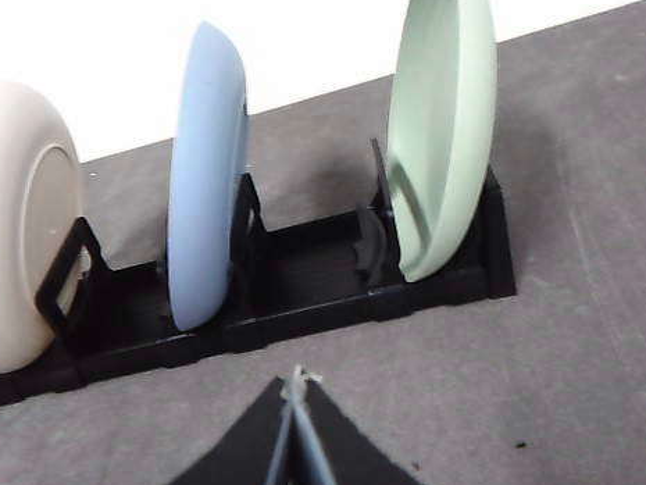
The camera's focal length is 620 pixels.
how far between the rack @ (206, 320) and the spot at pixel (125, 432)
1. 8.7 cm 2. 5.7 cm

1

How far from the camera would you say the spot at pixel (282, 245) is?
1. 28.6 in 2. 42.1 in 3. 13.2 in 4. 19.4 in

4

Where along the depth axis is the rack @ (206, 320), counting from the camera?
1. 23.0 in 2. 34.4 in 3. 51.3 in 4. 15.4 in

4

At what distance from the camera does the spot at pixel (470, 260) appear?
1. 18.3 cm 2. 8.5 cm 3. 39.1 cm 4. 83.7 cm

3

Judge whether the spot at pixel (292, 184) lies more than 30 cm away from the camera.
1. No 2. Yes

2

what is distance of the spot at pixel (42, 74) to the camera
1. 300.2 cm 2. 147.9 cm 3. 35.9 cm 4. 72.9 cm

4

